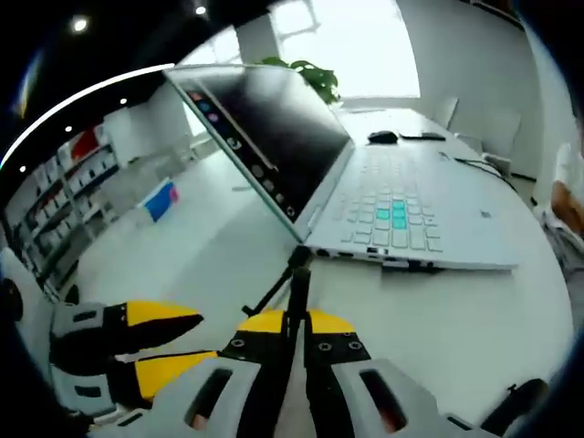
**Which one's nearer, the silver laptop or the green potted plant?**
The silver laptop

